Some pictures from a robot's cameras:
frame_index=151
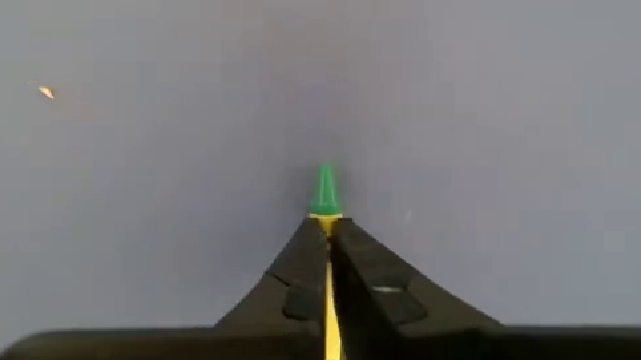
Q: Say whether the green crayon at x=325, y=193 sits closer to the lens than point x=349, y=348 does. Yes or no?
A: no
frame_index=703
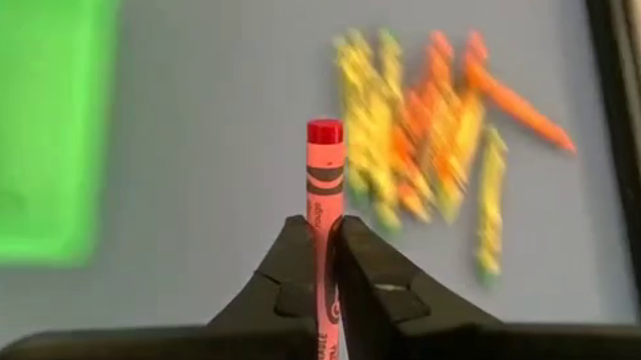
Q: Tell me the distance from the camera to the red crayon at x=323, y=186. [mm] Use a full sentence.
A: In this image, the depth of the red crayon at x=323, y=186 is roughly 98 mm.
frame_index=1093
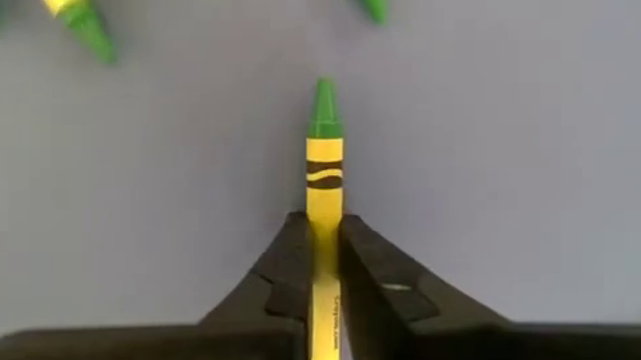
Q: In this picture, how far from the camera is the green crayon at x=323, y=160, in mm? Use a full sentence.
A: The depth of the green crayon at x=323, y=160 is 99 mm.
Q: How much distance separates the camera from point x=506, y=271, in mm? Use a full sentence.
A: Point x=506, y=271 sits 119 mm from the camera.
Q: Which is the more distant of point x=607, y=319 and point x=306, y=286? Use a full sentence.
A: Comparing how far point x=607, y=319 and point x=306, y=286 are from the camera, the farther is point x=607, y=319.
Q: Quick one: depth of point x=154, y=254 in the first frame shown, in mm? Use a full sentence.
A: The image puts point x=154, y=254 in the first frame shown at a depth of 107 mm.
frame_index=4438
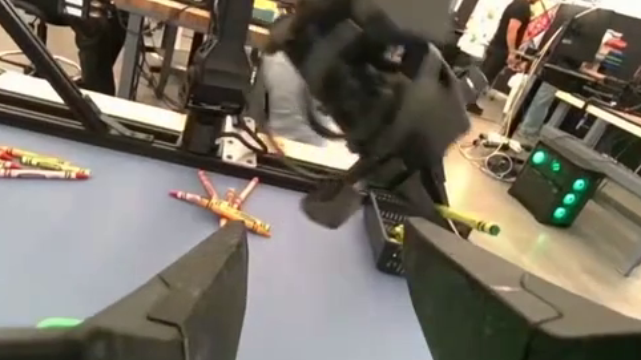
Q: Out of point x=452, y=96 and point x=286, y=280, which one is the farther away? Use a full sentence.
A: When point x=452, y=96 and point x=286, y=280 are compared by camera distance, the farther is point x=286, y=280.
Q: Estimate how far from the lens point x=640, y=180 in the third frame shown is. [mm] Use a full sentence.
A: Measured from the camera, point x=640, y=180 in the third frame shown is 121 mm away.
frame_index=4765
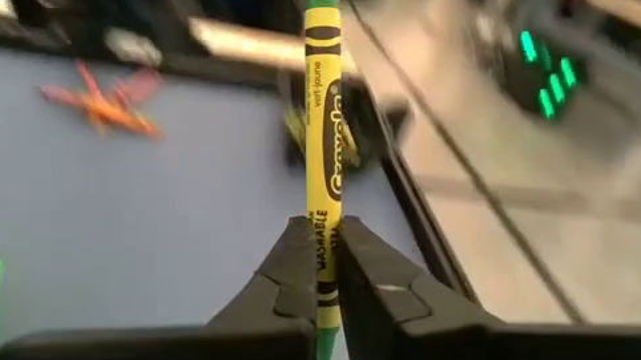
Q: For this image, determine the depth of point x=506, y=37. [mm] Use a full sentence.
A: In camera coordinates, point x=506, y=37 has a depth of 3572 mm.
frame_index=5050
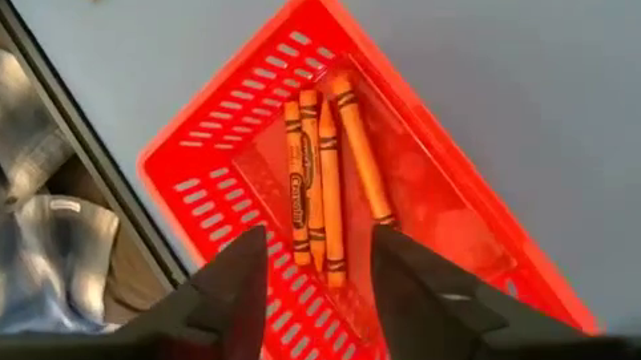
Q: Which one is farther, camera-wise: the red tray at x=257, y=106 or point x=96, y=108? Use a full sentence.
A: Of the red tray at x=257, y=106 and point x=96, y=108, the one farther from the camera is point x=96, y=108.
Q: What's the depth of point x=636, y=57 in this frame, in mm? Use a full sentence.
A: Point x=636, y=57 appears at a camera distance of 166 mm.
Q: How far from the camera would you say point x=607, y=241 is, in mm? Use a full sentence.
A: Seen from the camera, point x=607, y=241 lies at a depth of 179 mm.
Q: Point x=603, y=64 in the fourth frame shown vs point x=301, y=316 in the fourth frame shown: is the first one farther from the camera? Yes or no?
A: yes
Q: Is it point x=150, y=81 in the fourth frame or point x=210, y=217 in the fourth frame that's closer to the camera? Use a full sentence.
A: Between point x=210, y=217 in the fourth frame and point x=150, y=81 in the fourth frame, the nearer to the camera turns out to be point x=210, y=217 in the fourth frame.
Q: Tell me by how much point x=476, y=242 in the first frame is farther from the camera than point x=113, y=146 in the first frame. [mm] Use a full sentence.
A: Along the optical axis, point x=476, y=242 in the first frame is offset behind point x=113, y=146 in the first frame by 24 mm.
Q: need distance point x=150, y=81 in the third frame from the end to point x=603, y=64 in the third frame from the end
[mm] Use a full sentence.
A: As the crow flies, point x=150, y=81 in the third frame from the end to point x=603, y=64 in the third frame from the end is 3585 mm.
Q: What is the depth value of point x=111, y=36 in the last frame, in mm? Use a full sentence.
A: The distance from the camera to point x=111, y=36 in the last frame is 242 mm.
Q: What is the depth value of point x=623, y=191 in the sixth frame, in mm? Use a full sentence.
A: The z-distance from the camera to point x=623, y=191 in the sixth frame is 174 mm.
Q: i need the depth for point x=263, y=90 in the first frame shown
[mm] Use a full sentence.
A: Point x=263, y=90 in the first frame shown sits 108 mm from the camera.
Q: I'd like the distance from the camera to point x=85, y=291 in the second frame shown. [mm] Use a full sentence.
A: Relative to the camera, point x=85, y=291 in the second frame shown sits at a depth of 184 mm.
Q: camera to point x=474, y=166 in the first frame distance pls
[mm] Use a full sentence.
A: The distance between the lens and point x=474, y=166 in the first frame is 123 mm.
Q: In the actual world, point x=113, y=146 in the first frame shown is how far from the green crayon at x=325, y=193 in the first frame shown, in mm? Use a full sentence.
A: A straight line from point x=113, y=146 in the first frame shown to the green crayon at x=325, y=193 in the first frame shown would be 54 mm long.
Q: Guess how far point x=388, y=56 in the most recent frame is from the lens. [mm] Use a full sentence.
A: Point x=388, y=56 in the most recent frame appears at a camera distance of 194 mm.
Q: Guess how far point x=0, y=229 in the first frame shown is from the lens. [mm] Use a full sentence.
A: The estimated depth of point x=0, y=229 in the first frame shown from the camera is 98 mm.
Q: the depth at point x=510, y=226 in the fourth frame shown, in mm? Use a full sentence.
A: The z-distance from the camera to point x=510, y=226 in the fourth frame shown is 3035 mm.
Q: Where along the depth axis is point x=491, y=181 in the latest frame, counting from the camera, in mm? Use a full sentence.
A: Point x=491, y=181 in the latest frame has a depth from the camera of 189 mm.
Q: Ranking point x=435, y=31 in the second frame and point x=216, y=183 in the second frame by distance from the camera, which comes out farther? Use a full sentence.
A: Checking point x=435, y=31 in the second frame against point x=216, y=183 in the second frame, the farther from the camera turns out to be point x=435, y=31 in the second frame.
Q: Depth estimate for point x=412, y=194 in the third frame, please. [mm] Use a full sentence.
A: The camera is separated from point x=412, y=194 in the third frame by 110 mm.
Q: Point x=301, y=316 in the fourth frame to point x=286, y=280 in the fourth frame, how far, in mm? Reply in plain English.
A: Straight-line distance, point x=301, y=316 in the fourth frame to point x=286, y=280 in the fourth frame: 49 mm.
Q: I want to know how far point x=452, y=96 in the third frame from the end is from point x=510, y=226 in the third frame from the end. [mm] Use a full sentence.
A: The real-world distance between point x=452, y=96 in the third frame from the end and point x=510, y=226 in the third frame from the end is approximately 3011 mm.
